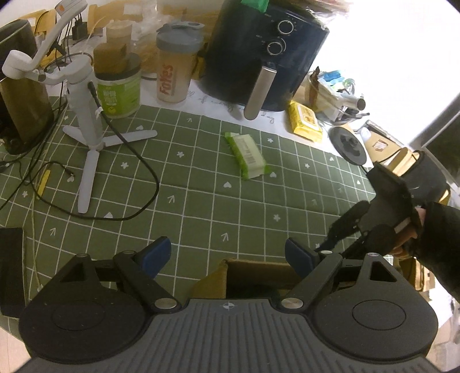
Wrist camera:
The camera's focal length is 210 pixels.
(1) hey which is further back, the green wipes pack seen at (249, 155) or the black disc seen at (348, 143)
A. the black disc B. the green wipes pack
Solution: A
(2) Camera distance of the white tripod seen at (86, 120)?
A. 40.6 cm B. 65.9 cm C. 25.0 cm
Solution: C
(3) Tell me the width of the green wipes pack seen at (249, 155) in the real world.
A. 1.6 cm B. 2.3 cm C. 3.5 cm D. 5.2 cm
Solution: D
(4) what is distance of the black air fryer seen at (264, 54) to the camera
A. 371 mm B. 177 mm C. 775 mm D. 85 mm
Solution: A
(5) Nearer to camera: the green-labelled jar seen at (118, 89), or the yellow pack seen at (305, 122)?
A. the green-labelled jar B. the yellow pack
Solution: A
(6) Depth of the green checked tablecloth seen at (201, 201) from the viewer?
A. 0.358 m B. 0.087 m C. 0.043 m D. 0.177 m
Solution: A
